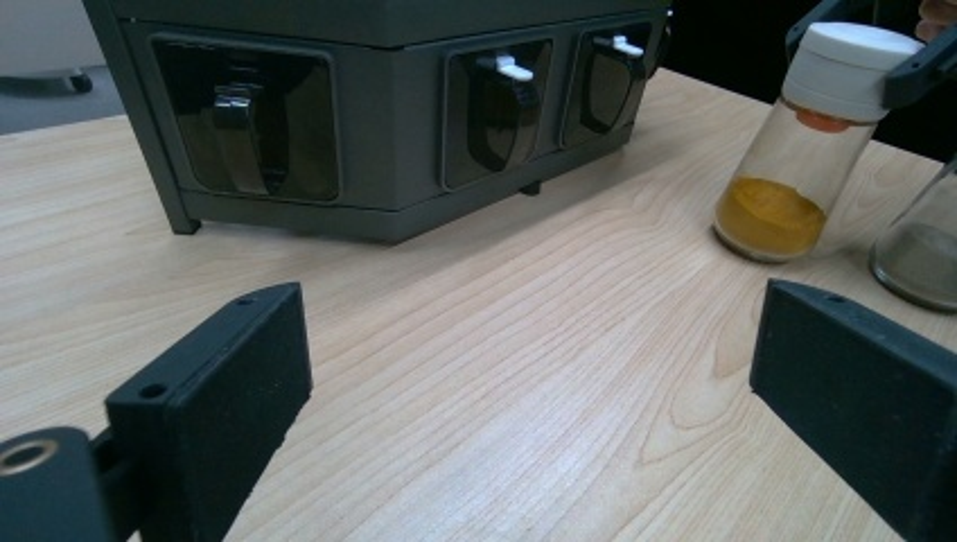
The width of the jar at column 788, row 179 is 6.1 cm.
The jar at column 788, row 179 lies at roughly 33.2 cm from the camera.
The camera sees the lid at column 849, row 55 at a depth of 28.3 cm.
